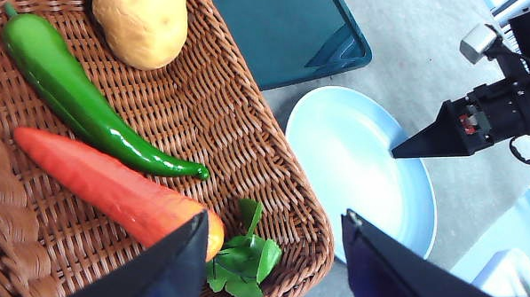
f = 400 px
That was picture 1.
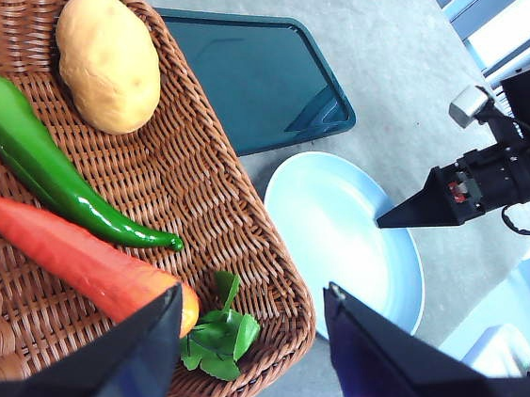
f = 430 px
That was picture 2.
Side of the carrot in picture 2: left.
